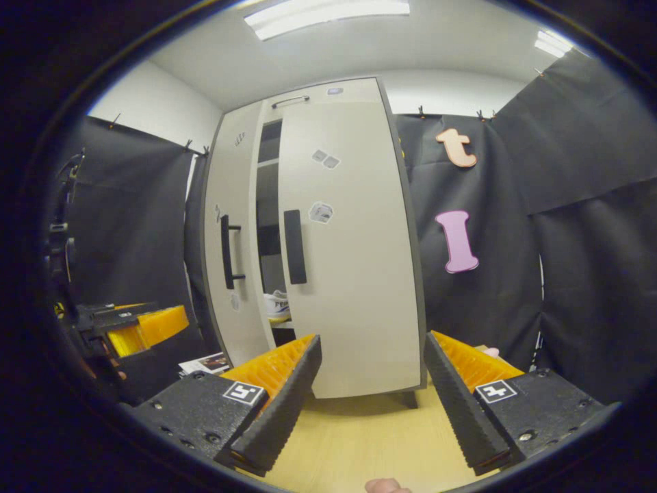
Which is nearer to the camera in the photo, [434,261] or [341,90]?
[341,90]

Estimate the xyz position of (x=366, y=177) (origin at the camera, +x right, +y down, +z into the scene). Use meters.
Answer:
(0.074, -0.162, 0.428)

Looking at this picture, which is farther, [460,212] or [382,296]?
[460,212]

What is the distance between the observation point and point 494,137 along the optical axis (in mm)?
818

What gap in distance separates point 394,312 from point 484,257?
2.359 ft

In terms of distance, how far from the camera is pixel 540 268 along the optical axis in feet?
2.28

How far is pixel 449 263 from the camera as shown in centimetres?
86.4

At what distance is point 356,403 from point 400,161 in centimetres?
73.8

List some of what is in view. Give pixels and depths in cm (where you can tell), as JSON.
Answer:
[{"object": "wooden table", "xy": [365, 438]}, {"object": "white shoe", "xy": [277, 306], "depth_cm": 49.3}]

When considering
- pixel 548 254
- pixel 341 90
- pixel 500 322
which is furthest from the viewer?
pixel 500 322

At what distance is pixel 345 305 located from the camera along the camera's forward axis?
1.353 feet

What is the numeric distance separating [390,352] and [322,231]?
12.47 inches

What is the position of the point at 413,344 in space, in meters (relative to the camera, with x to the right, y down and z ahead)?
(0.169, 0.235, 0.392)

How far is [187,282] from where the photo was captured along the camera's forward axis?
93.0cm

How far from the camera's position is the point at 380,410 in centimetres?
42.6

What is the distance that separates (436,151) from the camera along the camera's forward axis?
94.1 centimetres

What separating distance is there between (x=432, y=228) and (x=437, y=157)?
43.8 centimetres

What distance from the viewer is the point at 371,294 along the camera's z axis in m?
0.41
